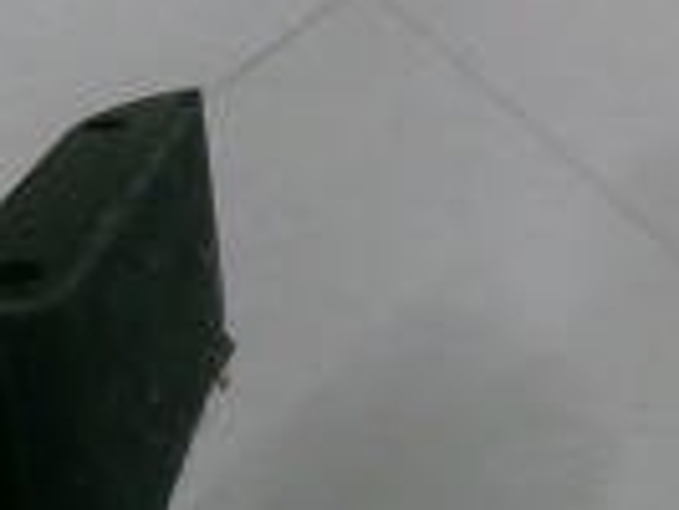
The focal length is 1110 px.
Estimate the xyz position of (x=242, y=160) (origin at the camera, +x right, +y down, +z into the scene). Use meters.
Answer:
(-0.012, -0.012, 0.148)

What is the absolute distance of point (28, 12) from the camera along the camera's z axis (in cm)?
16.3

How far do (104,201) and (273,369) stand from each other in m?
0.051

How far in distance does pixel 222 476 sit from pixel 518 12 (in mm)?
75

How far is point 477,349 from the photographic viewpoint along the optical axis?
132mm

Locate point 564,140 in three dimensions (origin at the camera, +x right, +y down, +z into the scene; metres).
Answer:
(0.030, -0.015, 0.144)

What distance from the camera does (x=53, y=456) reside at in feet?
0.262

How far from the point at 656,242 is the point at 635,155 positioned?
0.042ft

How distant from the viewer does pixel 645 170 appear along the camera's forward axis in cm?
14.1

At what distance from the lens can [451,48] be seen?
0.153 metres

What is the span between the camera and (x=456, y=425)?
12.8cm

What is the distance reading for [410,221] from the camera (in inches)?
5.57

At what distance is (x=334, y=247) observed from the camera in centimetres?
14.1

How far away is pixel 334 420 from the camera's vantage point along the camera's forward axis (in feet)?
0.428

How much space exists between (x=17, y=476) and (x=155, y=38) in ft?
0.297

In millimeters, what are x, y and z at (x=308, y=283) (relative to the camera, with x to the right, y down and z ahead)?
(-3, 4, 139)
